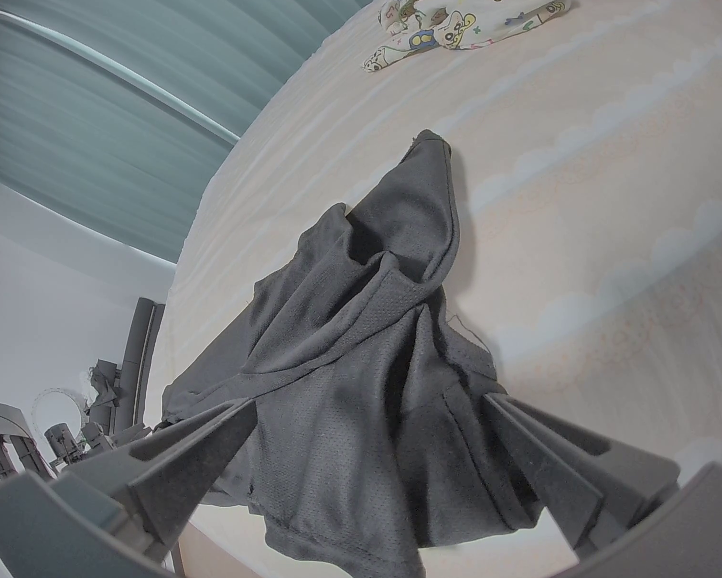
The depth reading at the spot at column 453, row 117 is 16 centimeters.
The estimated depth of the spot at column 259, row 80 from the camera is 106 centimeters.
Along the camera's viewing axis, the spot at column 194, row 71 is 91 centimeters out.
